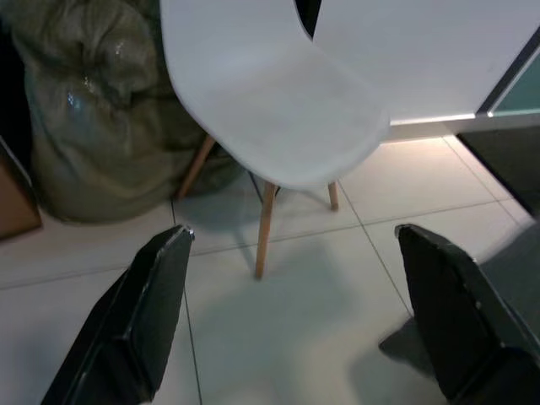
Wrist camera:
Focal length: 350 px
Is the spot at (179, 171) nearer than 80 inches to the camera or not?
Yes.
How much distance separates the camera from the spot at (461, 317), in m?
0.075 meters.
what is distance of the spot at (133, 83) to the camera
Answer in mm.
694 millimeters.
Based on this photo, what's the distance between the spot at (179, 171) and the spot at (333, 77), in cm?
45.3 centimeters.
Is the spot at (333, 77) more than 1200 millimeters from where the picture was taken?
No.
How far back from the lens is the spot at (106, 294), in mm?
76 millimeters.
